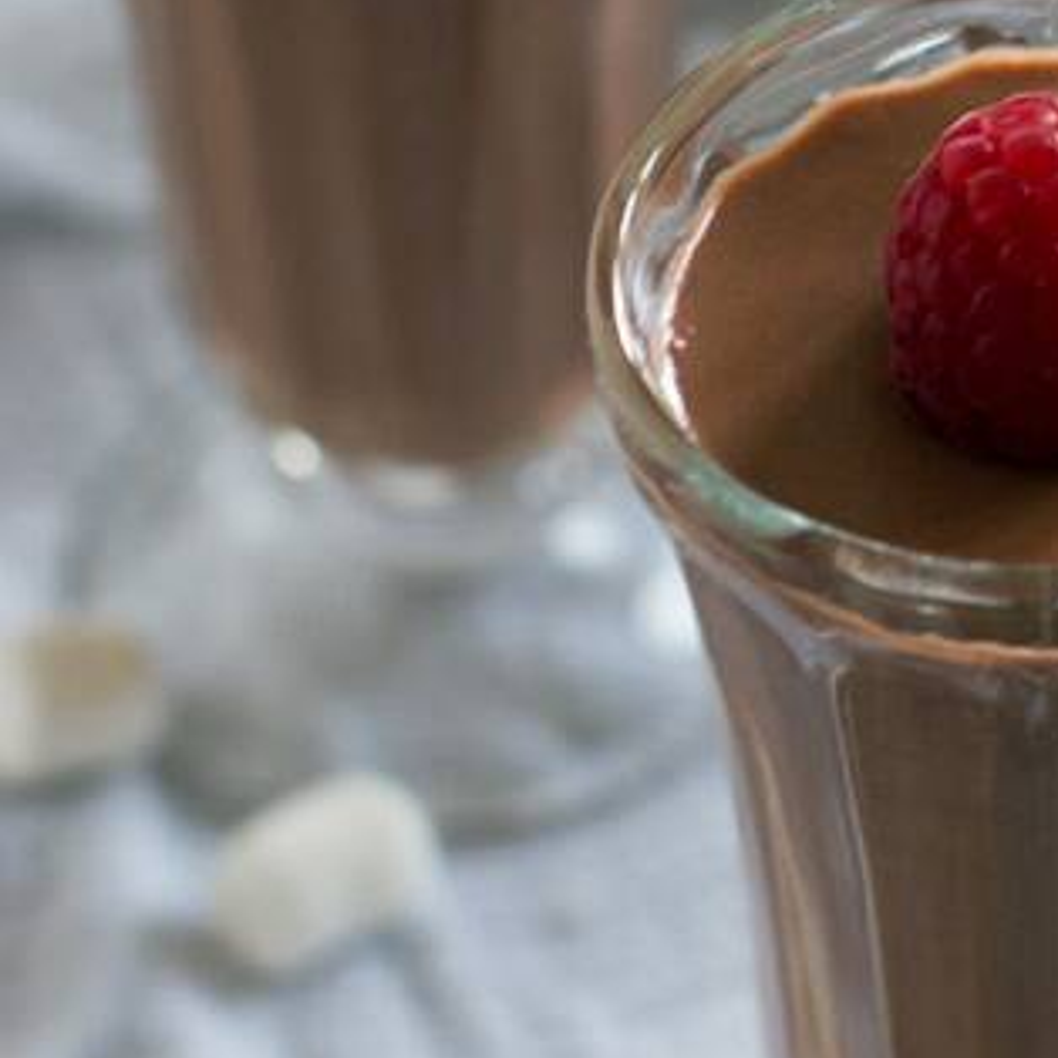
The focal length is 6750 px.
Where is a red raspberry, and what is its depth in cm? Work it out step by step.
Position in the image: (1042, 281)
Endpoints: (1036, 459), (1049, 96)
Size in the image = √((1049 − 1036)² + (459 − 96)²) = 363 px
Actual size ≈ 2.3 cm
Depth = focal length × actual size ÷ size in the image = 6750 × 2.3 ÷ 363 = 42.8 cm
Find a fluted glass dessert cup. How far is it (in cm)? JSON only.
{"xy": [1049, 988], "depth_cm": 44.3}
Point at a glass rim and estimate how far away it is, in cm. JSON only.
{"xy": [1049, 581], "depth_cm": 41.1}
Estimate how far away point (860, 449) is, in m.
0.429
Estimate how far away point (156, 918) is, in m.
0.547
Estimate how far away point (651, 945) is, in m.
0.546
